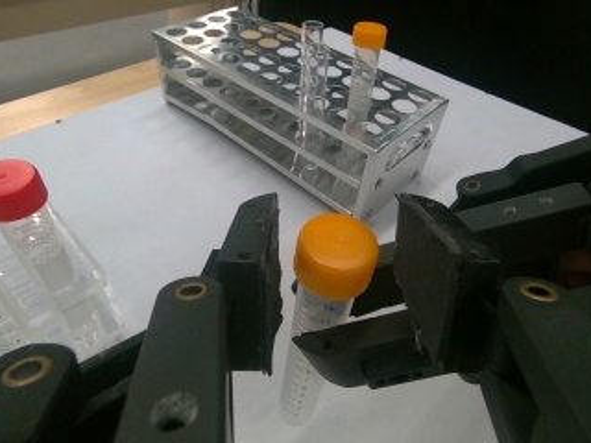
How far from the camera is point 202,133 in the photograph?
0.376 meters

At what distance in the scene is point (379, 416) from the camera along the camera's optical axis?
0.687 ft

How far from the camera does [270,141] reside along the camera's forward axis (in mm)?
341

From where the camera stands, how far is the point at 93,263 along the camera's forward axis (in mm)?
176

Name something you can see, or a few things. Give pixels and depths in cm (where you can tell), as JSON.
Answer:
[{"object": "bare clear tube", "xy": [313, 56]}, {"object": "orange cap", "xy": [335, 255], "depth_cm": 9.4}]

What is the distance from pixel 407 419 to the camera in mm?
210

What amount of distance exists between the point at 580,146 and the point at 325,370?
105 millimetres

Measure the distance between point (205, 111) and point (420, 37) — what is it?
2.962ft

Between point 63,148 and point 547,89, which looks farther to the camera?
point 547,89

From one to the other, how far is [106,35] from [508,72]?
80.32 inches

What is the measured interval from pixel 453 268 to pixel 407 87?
273 millimetres

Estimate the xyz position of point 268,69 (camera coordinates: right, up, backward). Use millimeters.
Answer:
(-21, 121, -317)

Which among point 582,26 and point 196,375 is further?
point 582,26

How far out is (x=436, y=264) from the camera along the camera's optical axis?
0.079 m

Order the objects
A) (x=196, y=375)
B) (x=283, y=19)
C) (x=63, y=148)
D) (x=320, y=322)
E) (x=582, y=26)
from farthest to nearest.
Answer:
(x=283, y=19) → (x=582, y=26) → (x=63, y=148) → (x=320, y=322) → (x=196, y=375)

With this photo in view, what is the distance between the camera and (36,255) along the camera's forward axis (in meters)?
0.151

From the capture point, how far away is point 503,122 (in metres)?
0.434

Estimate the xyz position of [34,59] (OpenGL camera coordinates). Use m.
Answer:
(-1.239, 0.767, -1.894)
